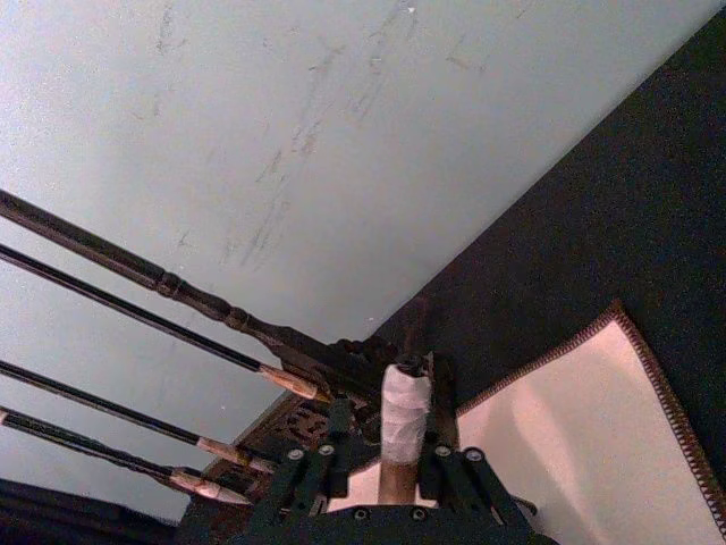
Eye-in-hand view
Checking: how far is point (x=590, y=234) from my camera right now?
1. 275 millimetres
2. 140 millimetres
1.
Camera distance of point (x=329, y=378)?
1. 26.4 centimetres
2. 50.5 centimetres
1.
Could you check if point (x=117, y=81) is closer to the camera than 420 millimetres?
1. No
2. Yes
2.
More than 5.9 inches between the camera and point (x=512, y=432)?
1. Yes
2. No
1.
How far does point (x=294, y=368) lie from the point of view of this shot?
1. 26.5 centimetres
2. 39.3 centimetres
1.
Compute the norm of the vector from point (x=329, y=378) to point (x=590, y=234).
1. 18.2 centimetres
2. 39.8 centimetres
1.
